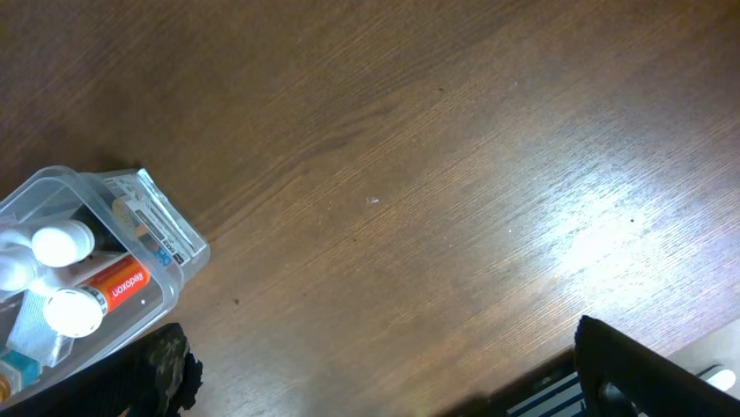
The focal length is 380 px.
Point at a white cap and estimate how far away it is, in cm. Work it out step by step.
Location: (63, 242)
Edges: (55, 222), (70, 263)
Apparent span = √((70 - 55)² + (263 - 222)²) = 44 px
Physical span ≈ 3.0 cm
Depth = focal length × physical span / apparent span = 380 × 3.0 / 44 = 25.9 cm
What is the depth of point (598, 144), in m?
0.34
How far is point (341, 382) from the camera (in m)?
0.41
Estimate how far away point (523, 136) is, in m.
0.34
